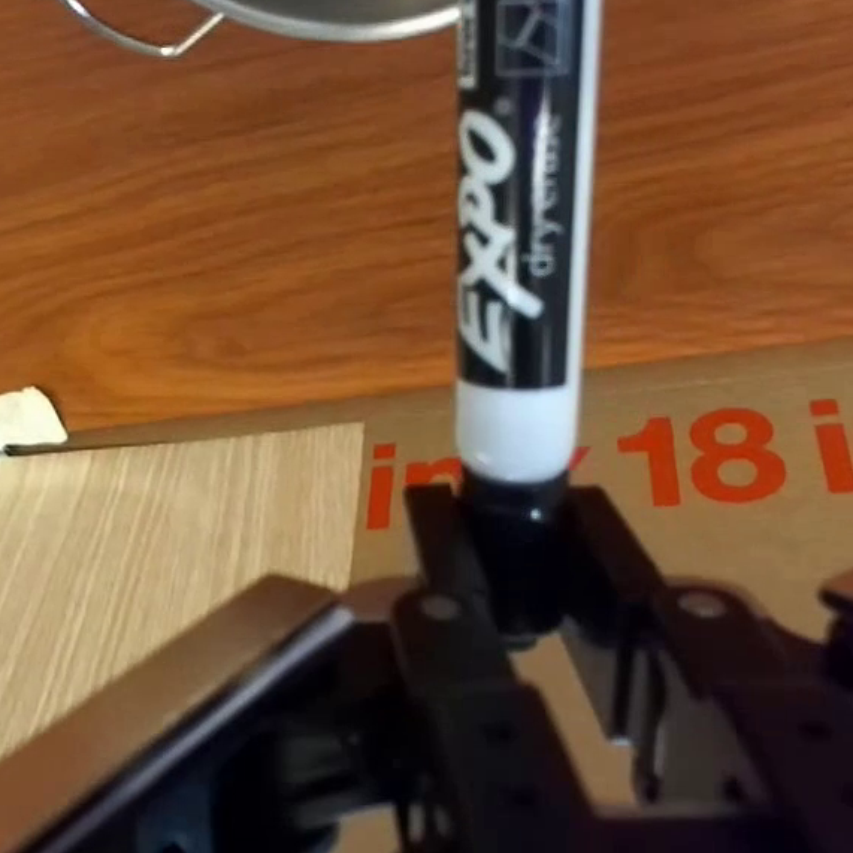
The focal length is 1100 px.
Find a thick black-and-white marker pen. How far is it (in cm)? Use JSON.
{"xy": [532, 283], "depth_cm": 14.1}
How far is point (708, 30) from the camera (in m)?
0.24
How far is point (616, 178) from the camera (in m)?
0.27
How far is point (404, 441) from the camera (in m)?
0.33
